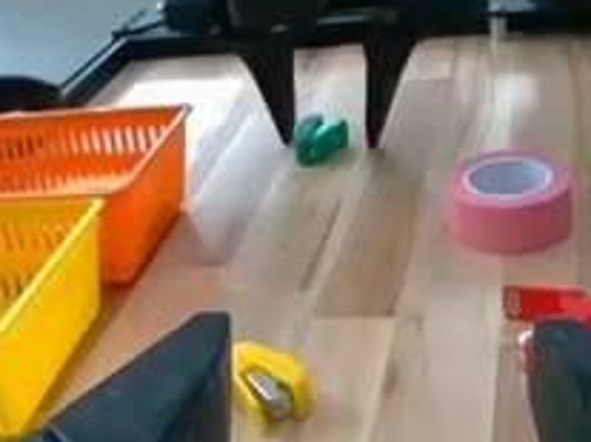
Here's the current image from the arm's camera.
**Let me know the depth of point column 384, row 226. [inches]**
Maybe 19.0 in.

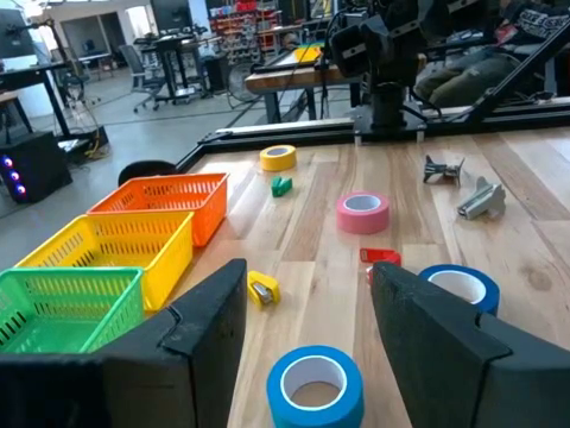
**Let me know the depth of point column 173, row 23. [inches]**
Maybe 194.6 in.

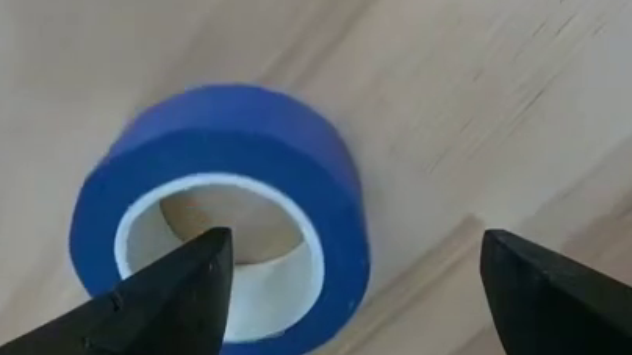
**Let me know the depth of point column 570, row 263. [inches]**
Maybe 3.5 in.

